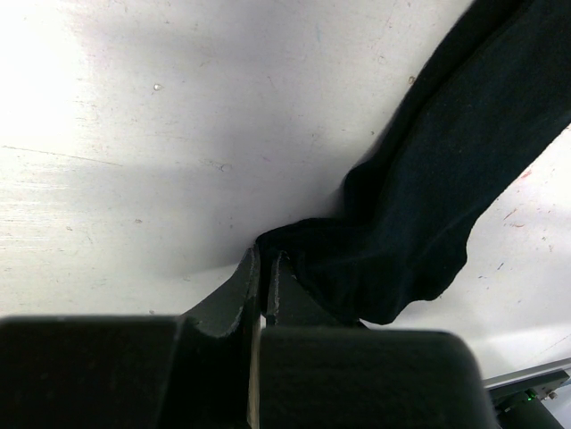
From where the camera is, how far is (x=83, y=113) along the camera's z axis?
9.8 cm

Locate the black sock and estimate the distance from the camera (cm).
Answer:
[428,170], 15.0 cm

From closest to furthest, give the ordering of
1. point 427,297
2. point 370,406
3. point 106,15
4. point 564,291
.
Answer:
point 370,406, point 106,15, point 427,297, point 564,291

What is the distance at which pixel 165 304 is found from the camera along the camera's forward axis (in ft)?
0.51

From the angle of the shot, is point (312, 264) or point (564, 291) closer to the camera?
point (312, 264)

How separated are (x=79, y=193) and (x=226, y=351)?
0.09 meters

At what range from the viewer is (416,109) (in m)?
0.13

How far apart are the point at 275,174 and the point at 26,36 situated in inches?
3.20

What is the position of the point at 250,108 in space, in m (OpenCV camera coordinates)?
(-0.011, -0.035, 0.113)

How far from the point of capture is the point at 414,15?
11.2 cm

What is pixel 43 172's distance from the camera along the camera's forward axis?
104mm

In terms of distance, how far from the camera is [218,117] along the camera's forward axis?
0.366 ft

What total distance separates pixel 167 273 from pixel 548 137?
185 millimetres

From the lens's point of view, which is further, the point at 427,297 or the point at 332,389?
the point at 427,297

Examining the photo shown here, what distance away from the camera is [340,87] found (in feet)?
0.39

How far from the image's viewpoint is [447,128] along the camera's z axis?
0.14 metres

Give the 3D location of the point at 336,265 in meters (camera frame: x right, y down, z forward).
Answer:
(0.025, 0.024, 0.168)

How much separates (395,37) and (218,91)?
2.42 inches
